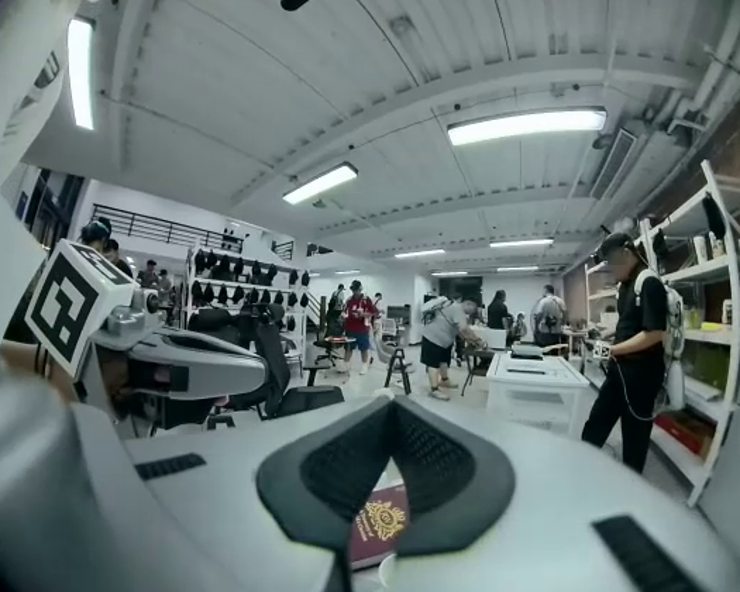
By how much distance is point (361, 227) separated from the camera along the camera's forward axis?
159.87 inches

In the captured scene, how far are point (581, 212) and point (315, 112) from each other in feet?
13.355

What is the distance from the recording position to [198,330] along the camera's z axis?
1.666 meters

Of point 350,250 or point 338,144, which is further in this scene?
point 350,250

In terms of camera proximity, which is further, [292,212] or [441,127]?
[292,212]

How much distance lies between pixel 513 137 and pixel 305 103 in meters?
2.002

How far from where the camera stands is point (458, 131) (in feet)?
4.145

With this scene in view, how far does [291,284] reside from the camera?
12.580 feet

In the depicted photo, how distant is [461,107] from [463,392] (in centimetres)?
328.6

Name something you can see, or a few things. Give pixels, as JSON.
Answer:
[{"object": "booklet", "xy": [378, 529]}]

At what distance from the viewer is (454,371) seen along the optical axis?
12.277 feet

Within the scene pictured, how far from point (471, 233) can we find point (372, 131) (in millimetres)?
3225

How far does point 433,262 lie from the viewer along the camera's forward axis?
193.47 inches

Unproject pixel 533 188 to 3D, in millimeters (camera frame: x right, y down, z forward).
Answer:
(2206, -1496, 2203)

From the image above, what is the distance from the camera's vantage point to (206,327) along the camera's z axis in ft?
5.747

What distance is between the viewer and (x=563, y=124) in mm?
866

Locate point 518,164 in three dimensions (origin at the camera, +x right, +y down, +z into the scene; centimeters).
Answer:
(169.1, -155.6, 186.8)
